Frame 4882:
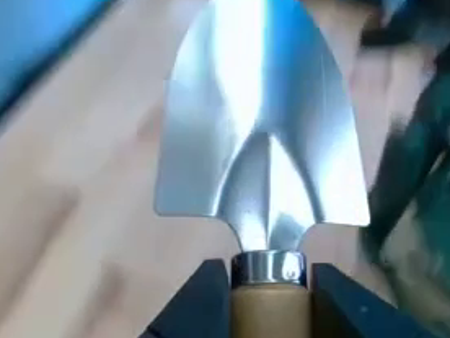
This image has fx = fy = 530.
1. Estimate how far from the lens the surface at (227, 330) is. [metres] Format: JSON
{"answer_m": 0.079}
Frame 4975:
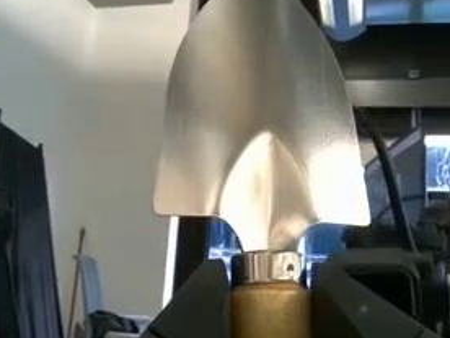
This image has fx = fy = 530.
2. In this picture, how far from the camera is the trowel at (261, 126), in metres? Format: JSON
{"answer_m": 0.106}
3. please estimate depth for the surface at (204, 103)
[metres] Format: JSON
{"answer_m": 0.109}
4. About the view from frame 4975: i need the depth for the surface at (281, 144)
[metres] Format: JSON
{"answer_m": 0.105}
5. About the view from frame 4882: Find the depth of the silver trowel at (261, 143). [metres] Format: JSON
{"answer_m": 0.109}
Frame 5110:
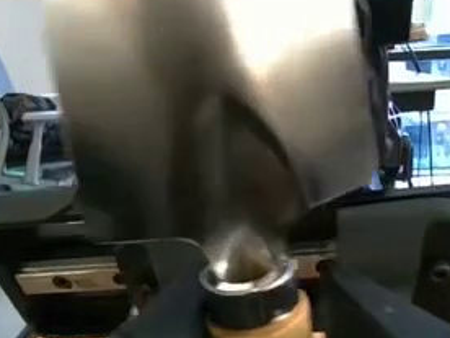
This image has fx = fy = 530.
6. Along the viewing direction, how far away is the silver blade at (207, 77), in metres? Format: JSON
{"answer_m": 0.081}
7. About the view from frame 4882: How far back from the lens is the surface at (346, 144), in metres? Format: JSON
{"answer_m": 0.115}
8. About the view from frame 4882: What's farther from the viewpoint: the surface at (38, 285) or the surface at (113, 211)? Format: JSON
{"answer": "surface at (113, 211)"}
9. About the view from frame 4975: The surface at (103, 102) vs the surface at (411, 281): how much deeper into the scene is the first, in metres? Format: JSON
{"answer_m": 3.453}
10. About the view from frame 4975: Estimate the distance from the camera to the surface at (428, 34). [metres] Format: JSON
{"answer_m": 3.332}
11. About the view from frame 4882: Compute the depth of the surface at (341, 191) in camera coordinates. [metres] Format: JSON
{"answer_m": 0.110}
